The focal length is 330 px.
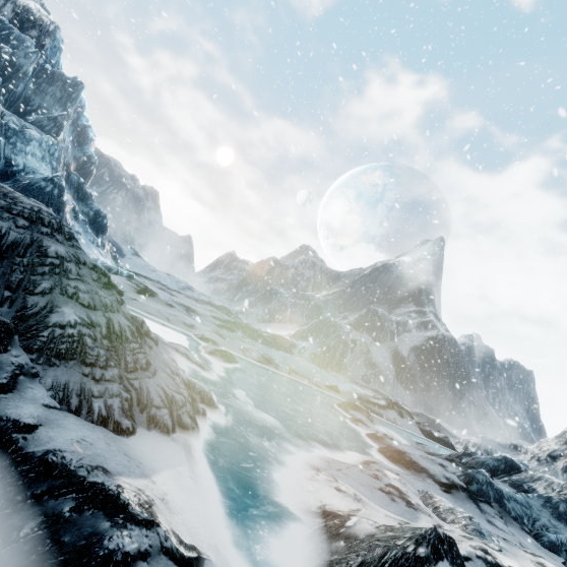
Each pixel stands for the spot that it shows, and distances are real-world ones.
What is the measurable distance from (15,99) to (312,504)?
36.1 meters

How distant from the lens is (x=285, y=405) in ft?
26.8

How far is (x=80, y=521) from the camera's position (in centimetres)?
146

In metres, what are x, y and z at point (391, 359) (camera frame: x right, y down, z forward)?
(12.97, 9.19, 39.48)

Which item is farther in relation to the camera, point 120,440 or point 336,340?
point 336,340

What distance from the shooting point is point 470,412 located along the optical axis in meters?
36.5

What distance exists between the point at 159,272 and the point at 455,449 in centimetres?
6215

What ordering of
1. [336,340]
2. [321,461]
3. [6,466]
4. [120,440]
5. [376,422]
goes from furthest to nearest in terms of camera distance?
[336,340] > [376,422] > [321,461] > [120,440] > [6,466]

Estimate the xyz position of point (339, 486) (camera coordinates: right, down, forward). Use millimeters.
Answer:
(596, 2164, 3436)

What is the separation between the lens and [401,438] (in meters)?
10.2

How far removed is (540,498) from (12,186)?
19120 millimetres

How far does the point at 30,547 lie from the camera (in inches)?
52.1

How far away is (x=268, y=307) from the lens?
4900 centimetres

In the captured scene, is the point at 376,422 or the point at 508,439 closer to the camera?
the point at 376,422

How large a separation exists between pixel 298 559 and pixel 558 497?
6.22 meters

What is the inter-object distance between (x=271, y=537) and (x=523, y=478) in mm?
6648

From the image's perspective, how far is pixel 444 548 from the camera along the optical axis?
1992 mm

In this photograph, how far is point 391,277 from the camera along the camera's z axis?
208ft

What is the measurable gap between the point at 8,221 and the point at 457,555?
15.2 feet

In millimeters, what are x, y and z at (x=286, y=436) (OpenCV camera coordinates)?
(34, 2381, 4993)

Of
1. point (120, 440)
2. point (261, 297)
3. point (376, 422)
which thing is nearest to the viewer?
point (120, 440)

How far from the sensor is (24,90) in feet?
87.8

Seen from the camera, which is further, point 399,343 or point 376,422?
point 399,343
